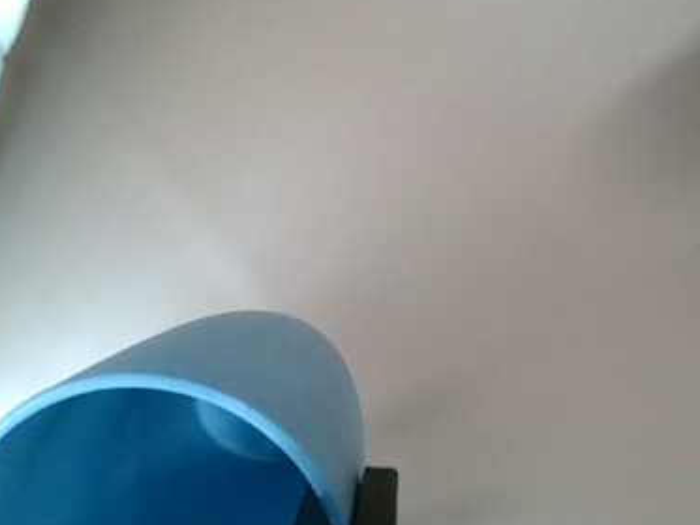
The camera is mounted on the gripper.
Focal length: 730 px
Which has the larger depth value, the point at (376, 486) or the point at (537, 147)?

The point at (537, 147), by depth.

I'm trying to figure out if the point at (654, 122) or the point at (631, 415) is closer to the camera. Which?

I'd say the point at (654, 122).

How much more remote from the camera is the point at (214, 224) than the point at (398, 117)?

Around 17 centimetres deeper.

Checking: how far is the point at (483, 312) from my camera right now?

It's about 54 centimetres away.

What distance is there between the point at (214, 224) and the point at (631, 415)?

They're about 38 centimetres apart.

